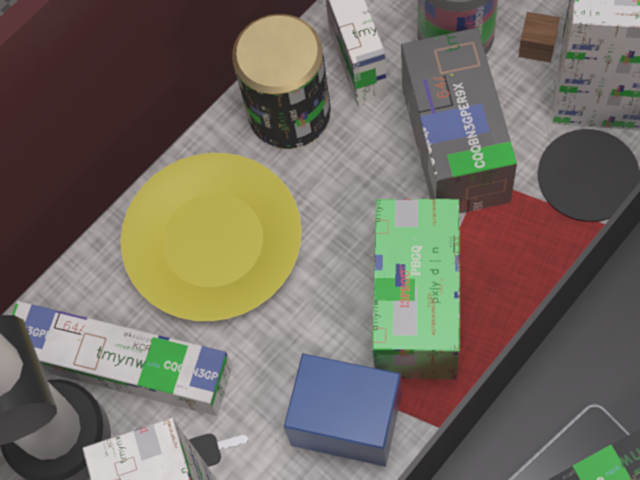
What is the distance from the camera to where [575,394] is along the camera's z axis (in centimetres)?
102.5

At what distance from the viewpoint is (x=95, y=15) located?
108.5 centimetres

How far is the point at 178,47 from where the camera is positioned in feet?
4.034

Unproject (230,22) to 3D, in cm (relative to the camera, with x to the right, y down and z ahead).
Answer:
(-8.9, -21.7, 128.0)

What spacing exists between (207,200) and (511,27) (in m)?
0.317

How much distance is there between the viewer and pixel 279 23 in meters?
1.051

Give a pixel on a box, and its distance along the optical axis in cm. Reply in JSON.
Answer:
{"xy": [416, 288], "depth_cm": 98.7}

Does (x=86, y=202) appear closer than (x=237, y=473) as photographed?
No

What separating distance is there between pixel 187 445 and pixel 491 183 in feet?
1.114

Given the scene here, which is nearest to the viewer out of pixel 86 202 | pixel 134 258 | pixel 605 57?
pixel 605 57

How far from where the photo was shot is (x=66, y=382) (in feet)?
3.373

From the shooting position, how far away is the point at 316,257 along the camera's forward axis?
3.573ft

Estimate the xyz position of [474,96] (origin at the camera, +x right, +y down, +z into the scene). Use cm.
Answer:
(12.6, -11.7, 104.6)

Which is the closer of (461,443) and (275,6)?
(461,443)

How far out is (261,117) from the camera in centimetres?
108.0

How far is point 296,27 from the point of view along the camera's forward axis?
1048 millimetres

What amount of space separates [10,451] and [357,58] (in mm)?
425

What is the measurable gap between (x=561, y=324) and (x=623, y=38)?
23.6cm
